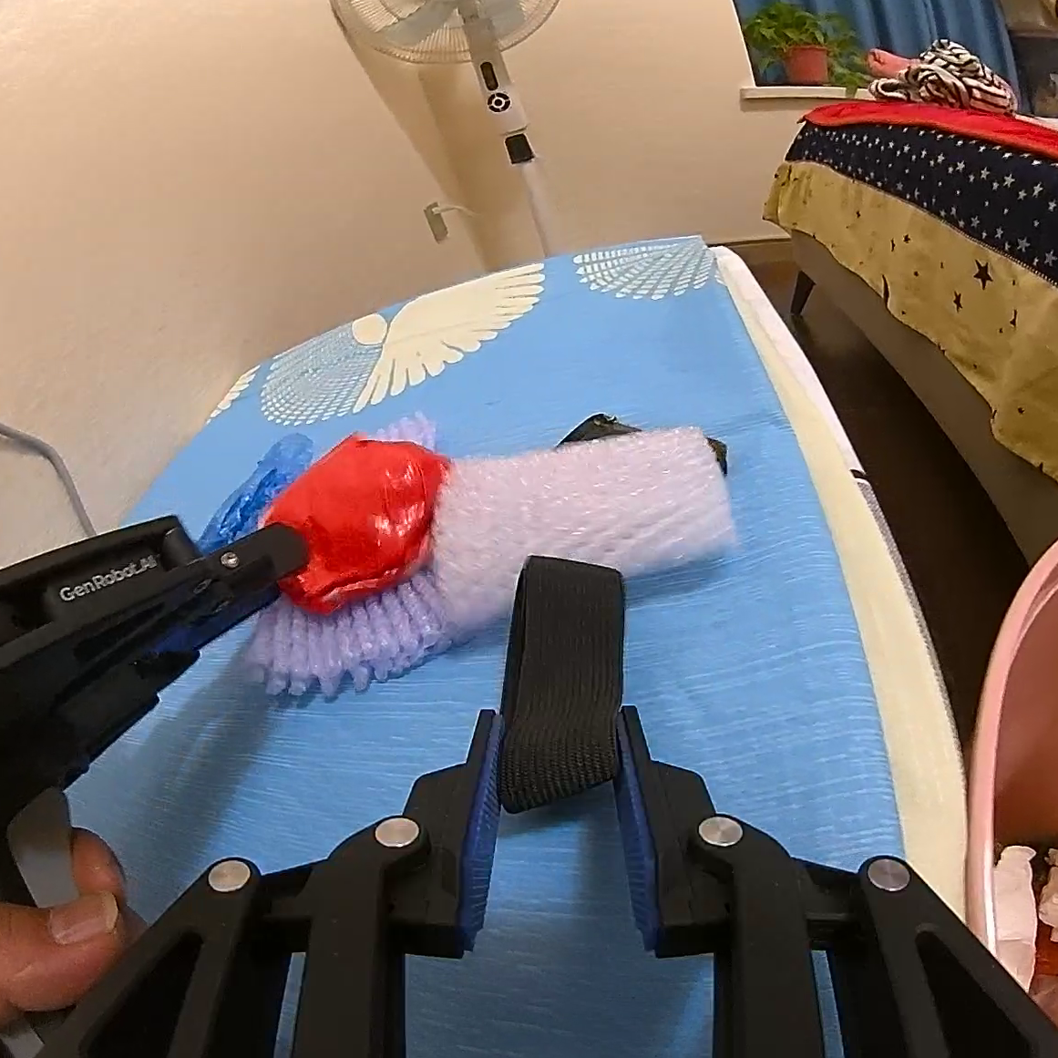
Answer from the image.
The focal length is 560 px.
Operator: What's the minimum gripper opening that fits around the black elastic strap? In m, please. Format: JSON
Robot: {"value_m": 0.028}
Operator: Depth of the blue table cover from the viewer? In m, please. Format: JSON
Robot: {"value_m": 0.098}
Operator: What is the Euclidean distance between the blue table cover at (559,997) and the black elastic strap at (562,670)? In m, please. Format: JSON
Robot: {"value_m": 0.076}
